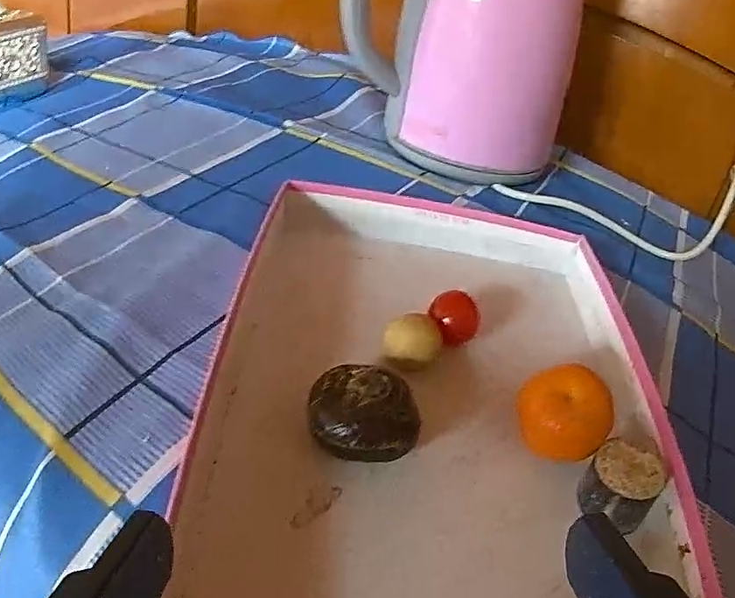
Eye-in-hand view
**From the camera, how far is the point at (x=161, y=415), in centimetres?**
20.7 cm

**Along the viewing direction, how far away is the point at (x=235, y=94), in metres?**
0.518 m

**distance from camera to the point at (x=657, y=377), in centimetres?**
28.0 cm

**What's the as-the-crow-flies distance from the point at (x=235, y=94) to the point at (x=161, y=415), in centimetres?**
40.9 cm

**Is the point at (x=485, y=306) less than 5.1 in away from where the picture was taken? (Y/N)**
N

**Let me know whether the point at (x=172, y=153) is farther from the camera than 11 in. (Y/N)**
Y

